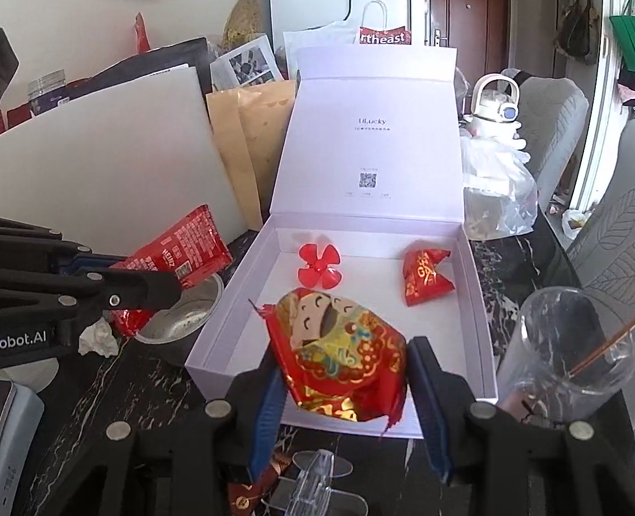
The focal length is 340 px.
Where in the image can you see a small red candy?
(426,277)

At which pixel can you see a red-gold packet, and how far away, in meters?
(339,347), 0.103 meters

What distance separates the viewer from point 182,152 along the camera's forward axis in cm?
38.8

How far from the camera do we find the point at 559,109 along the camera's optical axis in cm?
47.0

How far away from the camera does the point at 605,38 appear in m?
1.04

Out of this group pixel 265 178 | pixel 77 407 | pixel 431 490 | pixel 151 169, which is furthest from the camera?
pixel 265 178

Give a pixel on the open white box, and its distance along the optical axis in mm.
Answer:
(479, 317), 258 mm

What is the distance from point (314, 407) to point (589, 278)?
0.54 m

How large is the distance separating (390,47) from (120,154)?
36.3cm

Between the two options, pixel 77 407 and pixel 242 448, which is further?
pixel 77 407

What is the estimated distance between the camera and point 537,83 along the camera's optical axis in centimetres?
66.1

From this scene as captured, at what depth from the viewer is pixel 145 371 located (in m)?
0.30

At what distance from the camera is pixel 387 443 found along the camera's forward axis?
0.749ft

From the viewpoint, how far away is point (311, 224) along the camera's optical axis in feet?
1.31

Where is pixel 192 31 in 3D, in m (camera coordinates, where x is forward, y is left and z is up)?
(0.698, 0.333, 0.572)

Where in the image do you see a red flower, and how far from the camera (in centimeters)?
(320, 264), 36.4 centimeters

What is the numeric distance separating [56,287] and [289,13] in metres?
1.16

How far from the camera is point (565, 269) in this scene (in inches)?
14.22

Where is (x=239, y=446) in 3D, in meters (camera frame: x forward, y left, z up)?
(0.069, 0.019, -0.043)

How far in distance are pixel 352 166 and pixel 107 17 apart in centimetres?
57.5

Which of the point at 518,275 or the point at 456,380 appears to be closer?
the point at 456,380
